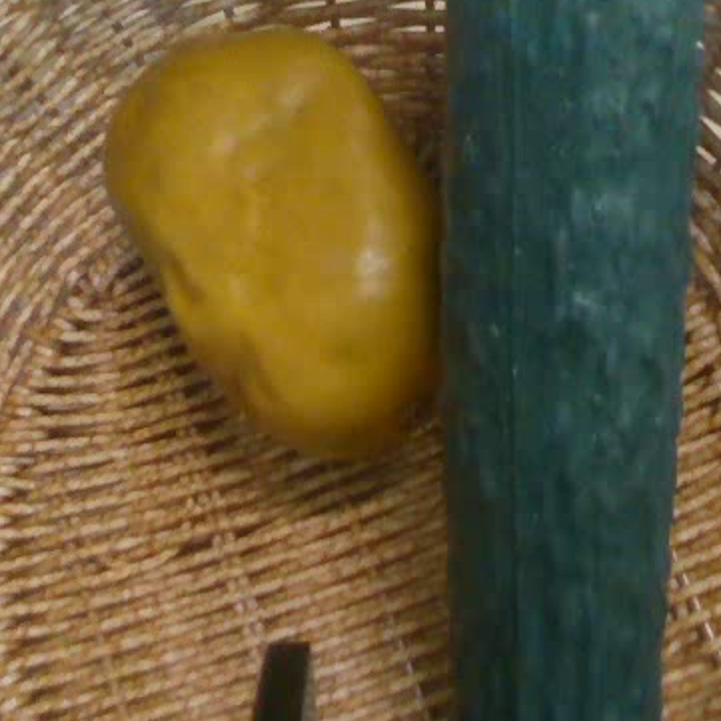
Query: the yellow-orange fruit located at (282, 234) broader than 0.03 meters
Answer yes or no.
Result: yes
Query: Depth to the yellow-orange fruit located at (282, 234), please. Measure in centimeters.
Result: 21.4 centimeters
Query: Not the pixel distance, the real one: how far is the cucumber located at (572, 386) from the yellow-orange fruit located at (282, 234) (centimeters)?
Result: 6.3 centimeters
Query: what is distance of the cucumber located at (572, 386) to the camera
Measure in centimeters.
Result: 18.1 centimeters
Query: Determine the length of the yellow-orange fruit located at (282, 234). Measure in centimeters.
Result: 8.5 centimeters
